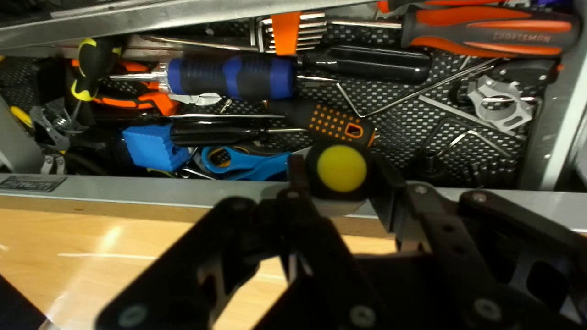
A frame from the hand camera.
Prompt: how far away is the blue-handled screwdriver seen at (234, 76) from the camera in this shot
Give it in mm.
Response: 346 millimetres

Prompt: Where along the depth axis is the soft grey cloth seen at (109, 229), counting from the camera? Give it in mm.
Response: This photo doesn't show any soft grey cloth.

